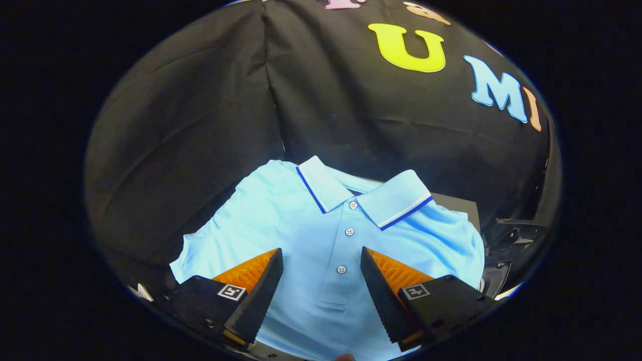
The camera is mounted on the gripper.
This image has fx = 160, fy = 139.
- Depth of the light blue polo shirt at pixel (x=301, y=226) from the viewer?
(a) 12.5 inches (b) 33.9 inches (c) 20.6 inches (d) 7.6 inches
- (d)
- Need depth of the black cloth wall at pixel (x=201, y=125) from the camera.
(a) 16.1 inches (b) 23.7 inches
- (a)
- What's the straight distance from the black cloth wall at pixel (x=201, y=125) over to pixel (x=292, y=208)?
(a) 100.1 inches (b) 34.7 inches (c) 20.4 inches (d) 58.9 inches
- (c)
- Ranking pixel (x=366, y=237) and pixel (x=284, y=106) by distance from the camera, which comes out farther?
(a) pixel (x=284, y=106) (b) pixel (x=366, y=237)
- (a)
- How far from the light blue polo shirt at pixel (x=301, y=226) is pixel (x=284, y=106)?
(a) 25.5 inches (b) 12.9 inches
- (a)
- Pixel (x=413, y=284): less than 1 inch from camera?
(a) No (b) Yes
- (a)
